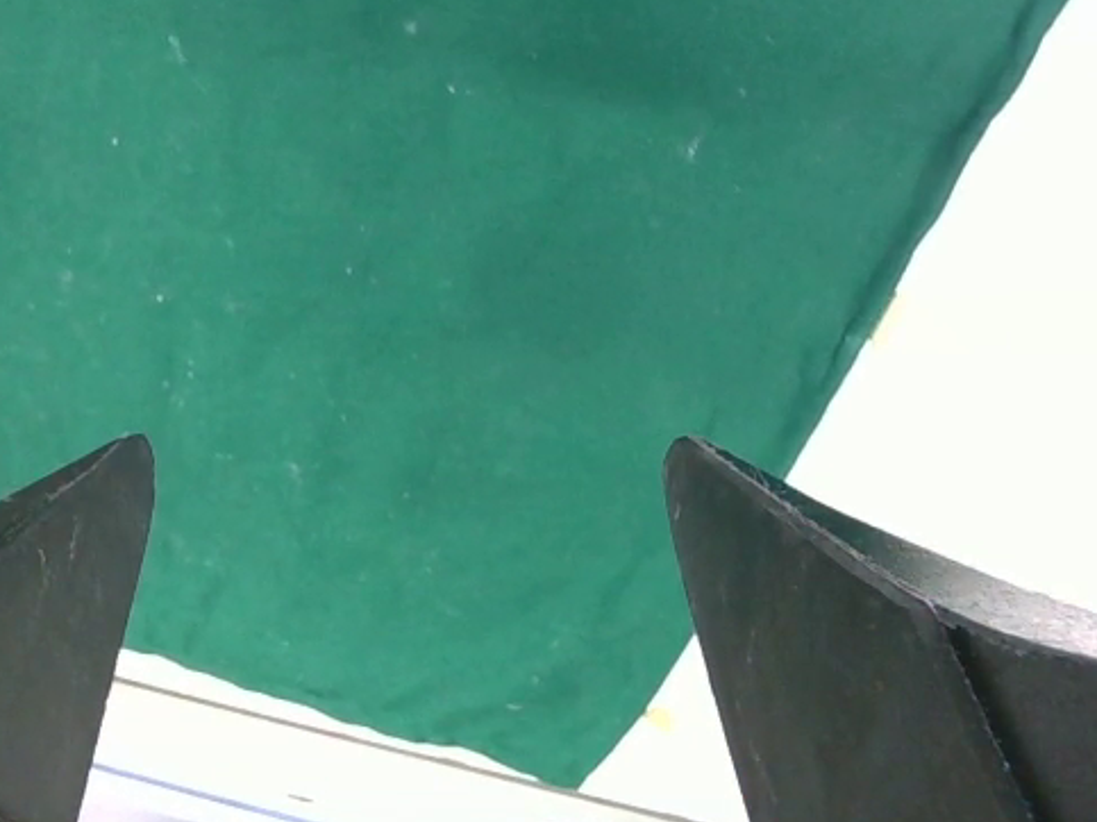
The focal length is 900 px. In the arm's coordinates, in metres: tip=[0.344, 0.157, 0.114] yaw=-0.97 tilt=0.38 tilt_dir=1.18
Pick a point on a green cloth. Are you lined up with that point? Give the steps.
Green cloth: at (414, 151)
Where the gripper would land: (491, 213)
Gap right in the picture ≈ -0.019 m
Gap up in the picture ≈ 0.016 m
Picture right, in the arm's axes = (cos(yaw), sin(yaw)) = (cos(-0.97), sin(-0.97)) = (0.565, -0.825)
Picture up, in the arm's axes = (-sin(yaw), cos(yaw)) = (0.825, 0.565)
Move = gap right * picture right + gap up * picture up = -0.019 * (0.565, -0.825) + 0.016 * (0.825, 0.565) = (0.002, 0.025) m
Goal = tip + move = (0.344, 0.157) + (0.002, 0.025) = (0.346, 0.182) m
Length of the move = sqrt(0.002^2 + 0.025^2) = 0.025 m
Lined up (within 0.02 m)? 0.025 >= 0.02, so no
